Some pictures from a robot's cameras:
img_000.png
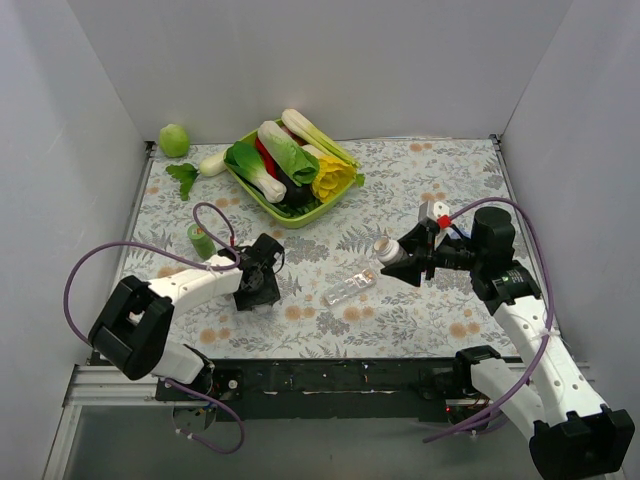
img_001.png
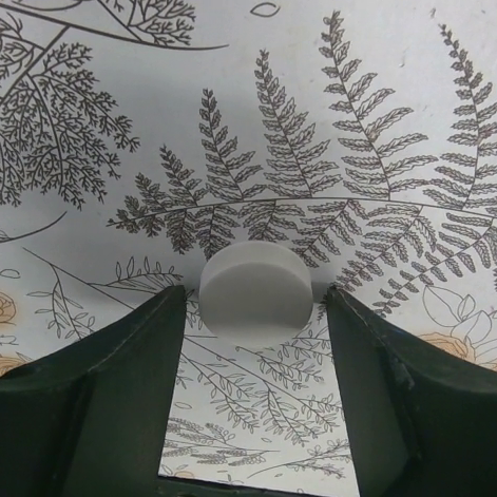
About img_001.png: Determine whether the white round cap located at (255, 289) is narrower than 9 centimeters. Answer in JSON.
{"answer": true}

